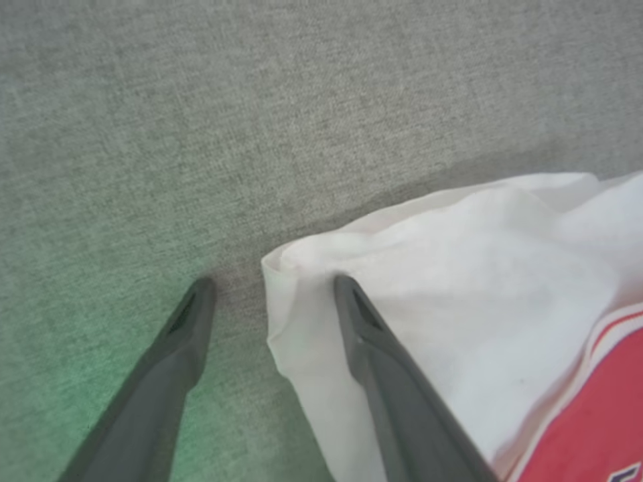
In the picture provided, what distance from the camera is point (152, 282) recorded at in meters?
0.10

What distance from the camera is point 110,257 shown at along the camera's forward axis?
0.09 m

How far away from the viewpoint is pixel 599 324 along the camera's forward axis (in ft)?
0.43

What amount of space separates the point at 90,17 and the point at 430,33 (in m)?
0.11

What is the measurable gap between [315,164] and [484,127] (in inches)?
2.50

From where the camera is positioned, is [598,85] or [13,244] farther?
[598,85]

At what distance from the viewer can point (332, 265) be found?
0.353 ft

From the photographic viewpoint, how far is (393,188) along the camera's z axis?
113mm

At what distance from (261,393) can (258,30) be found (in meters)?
0.12

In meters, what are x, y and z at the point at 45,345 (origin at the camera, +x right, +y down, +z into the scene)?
(-0.082, 0.032, 0.088)

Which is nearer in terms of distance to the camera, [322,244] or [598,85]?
[322,244]

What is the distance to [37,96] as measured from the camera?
0.266 feet

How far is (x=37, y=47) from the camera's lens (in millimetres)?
80

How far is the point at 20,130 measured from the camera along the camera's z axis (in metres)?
0.08

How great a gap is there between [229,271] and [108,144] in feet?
0.17

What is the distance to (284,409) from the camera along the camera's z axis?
11.2 centimetres

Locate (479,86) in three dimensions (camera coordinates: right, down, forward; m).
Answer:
(0.056, -0.055, 0.120)

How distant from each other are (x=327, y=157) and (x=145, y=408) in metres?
0.08

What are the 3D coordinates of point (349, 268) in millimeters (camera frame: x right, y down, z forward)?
(9, 9, 110)

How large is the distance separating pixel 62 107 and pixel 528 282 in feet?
0.52

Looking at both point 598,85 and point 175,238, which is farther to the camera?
point 598,85
